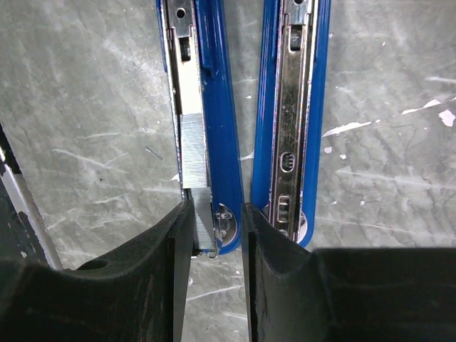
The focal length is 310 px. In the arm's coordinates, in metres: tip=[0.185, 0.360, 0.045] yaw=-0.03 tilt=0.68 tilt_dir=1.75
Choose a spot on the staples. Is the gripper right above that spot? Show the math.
Staples: pixel (192, 153)
Where the gripper would land: (225, 195)
Offset right in the image ≈ -0.013 m
Offset up in the image ≈ 0.026 m
Image right, in the arm's axes = (cos(yaw), sin(yaw)) = (cos(-0.03), sin(-0.03)) = (1.000, -0.030)
Image up, in the arm's axes = (-sin(yaw), cos(yaw)) = (0.030, 1.000)
Move = offset right × image right + offset up × image up = -0.013 × (1.000, -0.030) + 0.026 × (0.030, 1.000) = (-0.012, 0.026) m
Goal = tip + move = (0.185, 0.360) + (-0.012, 0.026) = (0.173, 0.386) m
Distance to move = √((-0.012)² + 0.026²) = 0.029 m
Lined up (within 0.02 m)? 0.029 ≥ 0.02, so no
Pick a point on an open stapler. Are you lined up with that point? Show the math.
Open stapler: pixel (224, 107)
Where the gripper would land: (225, 195)
Offset right in the image ≈ -0.001 m
Offset up in the image ≈ 0.047 m
Image right, in the arm's axes = (cos(yaw), sin(yaw)) = (cos(-0.03), sin(-0.03)) = (1.000, -0.030)
Image up, in the arm's axes = (-sin(yaw), cos(yaw)) = (0.030, 1.000)
Move = offset right × image right + offset up × image up = -0.001 × (1.000, -0.030) + 0.047 × (0.030, 1.000) = (0.000, 0.047) m
Goal = tip + move = (0.185, 0.360) + (0.000, 0.047) = (0.185, 0.407) m
Distance to move = √(0.000² + 0.047²) = 0.047 m
Lined up (within 0.02 m)? 0.047 ≥ 0.02, so no
